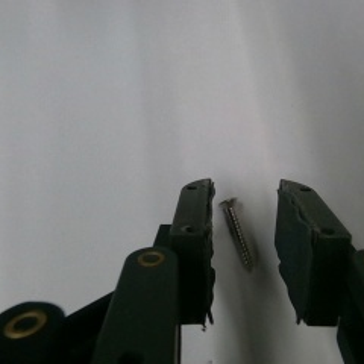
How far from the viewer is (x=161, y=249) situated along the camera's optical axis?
0.233 feet

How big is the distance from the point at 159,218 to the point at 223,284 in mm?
33

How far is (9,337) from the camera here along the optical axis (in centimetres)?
5.4

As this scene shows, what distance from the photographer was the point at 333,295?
0.220 feet

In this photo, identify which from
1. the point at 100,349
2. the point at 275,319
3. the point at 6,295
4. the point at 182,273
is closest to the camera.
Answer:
the point at 100,349

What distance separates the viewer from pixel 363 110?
119 millimetres

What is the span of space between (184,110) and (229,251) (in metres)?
0.06

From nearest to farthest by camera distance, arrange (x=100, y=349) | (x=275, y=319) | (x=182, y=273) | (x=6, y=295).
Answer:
(x=100, y=349) < (x=182, y=273) < (x=275, y=319) < (x=6, y=295)

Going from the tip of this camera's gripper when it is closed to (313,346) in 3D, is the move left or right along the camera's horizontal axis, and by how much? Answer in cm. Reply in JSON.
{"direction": "right", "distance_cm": 2.2}

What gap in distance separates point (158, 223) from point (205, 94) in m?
0.06

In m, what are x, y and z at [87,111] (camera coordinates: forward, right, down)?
(0.143, -0.039, -0.030)

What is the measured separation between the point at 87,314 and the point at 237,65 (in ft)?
0.36

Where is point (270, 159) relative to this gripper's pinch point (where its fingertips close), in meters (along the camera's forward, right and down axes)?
(0.010, 0.014, -0.015)

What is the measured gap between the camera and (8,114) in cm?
15.0

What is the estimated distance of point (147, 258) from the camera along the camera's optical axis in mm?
69

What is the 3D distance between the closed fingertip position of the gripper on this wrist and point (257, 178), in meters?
0.01

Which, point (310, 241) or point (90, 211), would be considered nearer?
point (310, 241)

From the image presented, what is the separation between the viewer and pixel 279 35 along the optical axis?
5.34 inches

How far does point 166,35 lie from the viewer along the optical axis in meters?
0.15

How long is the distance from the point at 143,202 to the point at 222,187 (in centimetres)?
3.0

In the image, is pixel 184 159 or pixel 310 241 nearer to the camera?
pixel 310 241

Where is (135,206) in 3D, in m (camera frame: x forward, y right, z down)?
(0.126, -0.017, 0.009)

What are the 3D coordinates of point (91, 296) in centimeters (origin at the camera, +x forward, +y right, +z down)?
(12.0, -3.1, 4.0)

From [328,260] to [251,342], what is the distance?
5.3cm

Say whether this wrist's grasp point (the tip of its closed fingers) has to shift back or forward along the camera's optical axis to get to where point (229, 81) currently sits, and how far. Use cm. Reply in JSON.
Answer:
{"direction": "forward", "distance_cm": 2.3}

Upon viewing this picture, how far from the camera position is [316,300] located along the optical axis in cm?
6.8
